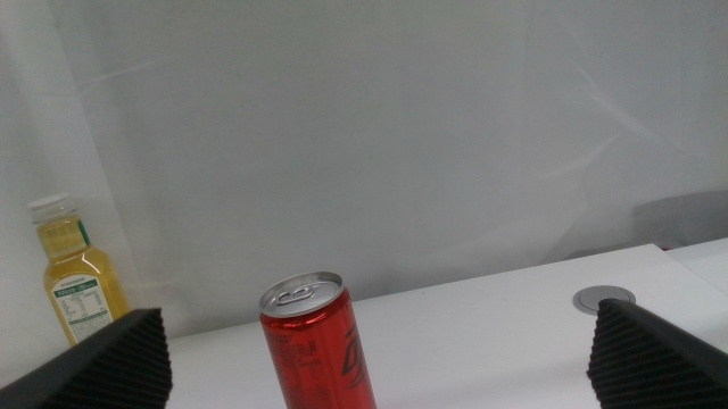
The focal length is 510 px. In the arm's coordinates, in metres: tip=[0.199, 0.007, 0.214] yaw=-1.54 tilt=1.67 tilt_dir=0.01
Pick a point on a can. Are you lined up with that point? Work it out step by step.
Can: at (316, 342)
Where the gripper would land if lowered vertically: below the picture
Offset right in the picture ≈ -0.050 m
Offset up in the picture ≈ 0.159 m
Picture right, in the arm's axes = (cos(yaw), sin(yaw)) = (cos(-1.54), sin(-1.54)) = (0.031, -1.000)
Picture up, in the arm's axes = (-sin(yaw), cos(yaw)) = (1.000, 0.031)
Move = offset right × picture right + offset up × picture up = -0.050 × (0.031, -1.000) + 0.159 × (1.000, 0.031) = (0.157, 0.055) m
New position = tip + move = (0.199, 0.007) + (0.157, 0.055) = (0.356, 0.062) m
Distance to move = √(0.157² + 0.055²) = 0.166 m
Lined up (within 0.02 m)? 0.166 ≥ 0.02, so no
